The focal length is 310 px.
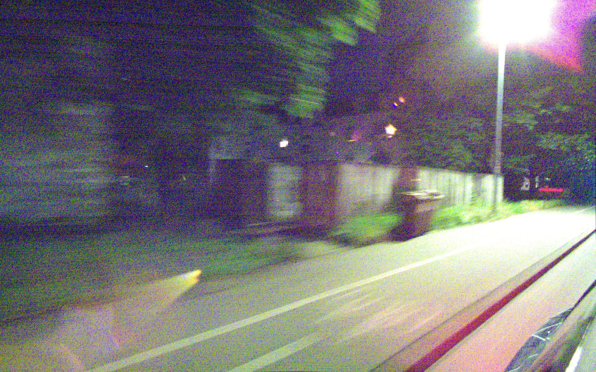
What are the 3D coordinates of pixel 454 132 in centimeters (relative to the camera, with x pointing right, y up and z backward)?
(1068, 320, -2047)

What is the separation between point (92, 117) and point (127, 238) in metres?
4.17

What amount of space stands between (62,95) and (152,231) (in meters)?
4.49

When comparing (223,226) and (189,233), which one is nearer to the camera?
(189,233)

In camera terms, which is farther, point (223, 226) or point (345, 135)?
point (345, 135)

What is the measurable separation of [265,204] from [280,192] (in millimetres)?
564

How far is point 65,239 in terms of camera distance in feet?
21.3

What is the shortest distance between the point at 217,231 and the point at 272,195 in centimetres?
240

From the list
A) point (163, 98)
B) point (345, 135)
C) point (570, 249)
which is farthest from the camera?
point (345, 135)

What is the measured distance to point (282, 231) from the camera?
8.67 meters

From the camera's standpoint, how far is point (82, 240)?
672cm

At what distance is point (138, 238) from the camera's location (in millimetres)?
7003

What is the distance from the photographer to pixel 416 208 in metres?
7.73

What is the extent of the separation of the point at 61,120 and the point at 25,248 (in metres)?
4.30

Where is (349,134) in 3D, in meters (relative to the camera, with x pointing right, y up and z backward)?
(5.01, 4.15, -27.58)

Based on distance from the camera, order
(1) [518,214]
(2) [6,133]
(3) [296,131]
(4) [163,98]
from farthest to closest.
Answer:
(3) [296,131], (1) [518,214], (2) [6,133], (4) [163,98]

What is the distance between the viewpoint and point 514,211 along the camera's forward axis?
1375cm

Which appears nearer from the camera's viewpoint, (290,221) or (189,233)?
(189,233)

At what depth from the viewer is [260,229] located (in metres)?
8.80

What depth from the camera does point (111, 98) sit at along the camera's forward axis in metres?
8.24

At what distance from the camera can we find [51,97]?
6.95m

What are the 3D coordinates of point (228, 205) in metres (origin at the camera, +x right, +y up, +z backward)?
(-2.05, -0.69, -9.71)

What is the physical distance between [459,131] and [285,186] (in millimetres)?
15675
